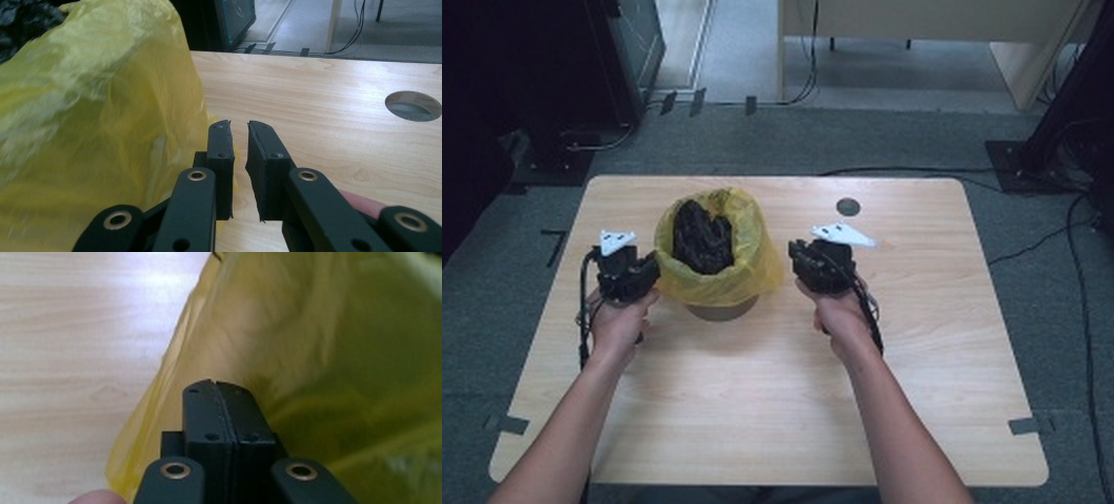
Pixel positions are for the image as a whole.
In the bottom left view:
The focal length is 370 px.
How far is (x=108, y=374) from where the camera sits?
22.6 cm

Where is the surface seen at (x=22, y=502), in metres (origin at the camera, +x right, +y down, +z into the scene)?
(-0.094, 0.059, 0.163)

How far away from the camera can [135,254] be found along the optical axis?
324 mm

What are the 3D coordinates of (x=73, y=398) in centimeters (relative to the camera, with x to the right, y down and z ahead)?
(-8.7, 1.2, 20.8)

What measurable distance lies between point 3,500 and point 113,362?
0.343ft

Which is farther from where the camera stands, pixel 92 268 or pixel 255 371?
pixel 92 268

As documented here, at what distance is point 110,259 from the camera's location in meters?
0.309

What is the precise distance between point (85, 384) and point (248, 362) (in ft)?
0.441

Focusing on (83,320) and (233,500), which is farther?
(83,320)

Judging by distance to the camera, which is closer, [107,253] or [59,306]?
[59,306]

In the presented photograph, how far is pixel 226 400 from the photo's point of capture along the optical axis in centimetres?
10.5

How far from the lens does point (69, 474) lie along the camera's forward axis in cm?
17.8

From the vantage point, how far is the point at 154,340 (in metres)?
0.258

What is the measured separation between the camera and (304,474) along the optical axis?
0.075 meters

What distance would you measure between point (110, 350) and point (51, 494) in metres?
0.104

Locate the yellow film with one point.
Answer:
[364,357]

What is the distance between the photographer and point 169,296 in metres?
0.297

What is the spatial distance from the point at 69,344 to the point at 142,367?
0.167 feet
